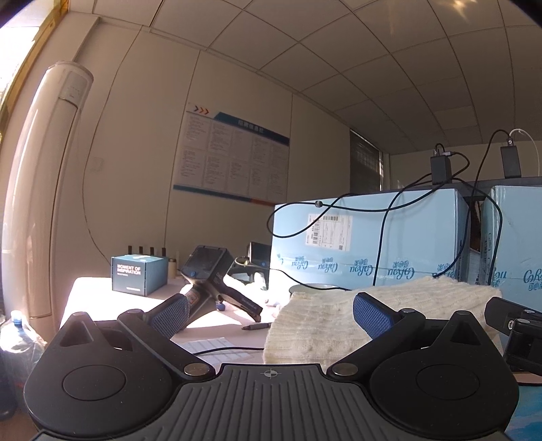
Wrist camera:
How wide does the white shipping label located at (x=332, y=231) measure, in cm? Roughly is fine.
Around 7cm
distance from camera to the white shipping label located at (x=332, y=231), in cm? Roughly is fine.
Around 54cm
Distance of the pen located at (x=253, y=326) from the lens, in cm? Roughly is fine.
Around 46cm
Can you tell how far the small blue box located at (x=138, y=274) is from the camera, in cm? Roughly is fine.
Around 60cm
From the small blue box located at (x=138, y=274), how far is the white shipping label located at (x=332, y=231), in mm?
Around 500mm
